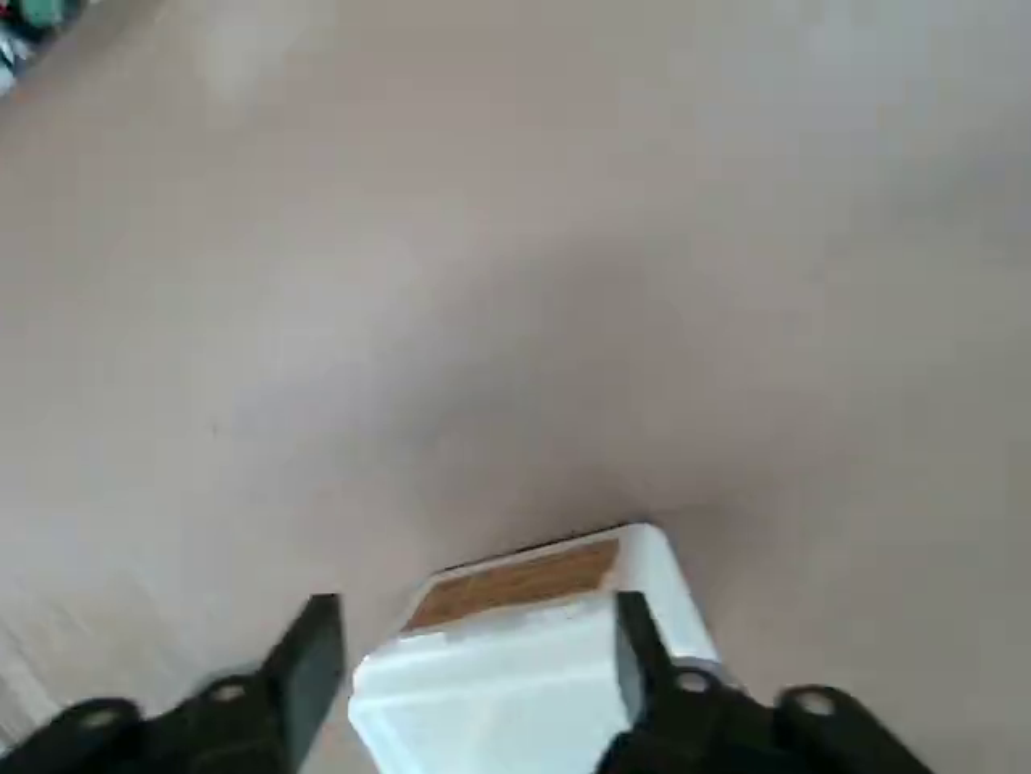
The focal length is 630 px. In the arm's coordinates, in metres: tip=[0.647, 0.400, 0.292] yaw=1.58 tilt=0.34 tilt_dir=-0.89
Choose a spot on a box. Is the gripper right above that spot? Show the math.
Box: pixel (516, 669)
Spot straight below the gripper: (618, 341)
Error right in the image ≈ -0.037 m
Error up in the image ≈ -0.164 m
Image right, in the arm's axes = (cos(yaw), sin(yaw)) = (cos(1.58), sin(1.58)) = (-0.009, 1.000)
Image up, in the arm's axes = (-sin(yaw), cos(yaw)) = (-1.000, -0.009)
Move = error right · image right + error up · image up = -0.037 · (-0.009, 1.000) + (-0.164) · (-1.000, -0.009) = (0.164, -0.036) m
New position = tip + move = (0.647, 0.400) + (0.164, -0.036) = (0.811, 0.364) m
Distance to move = √(0.164² + (-0.036)²) = 0.168 m
Lined up (within 0.02 m)? 0.168 ≥ 0.02, so no
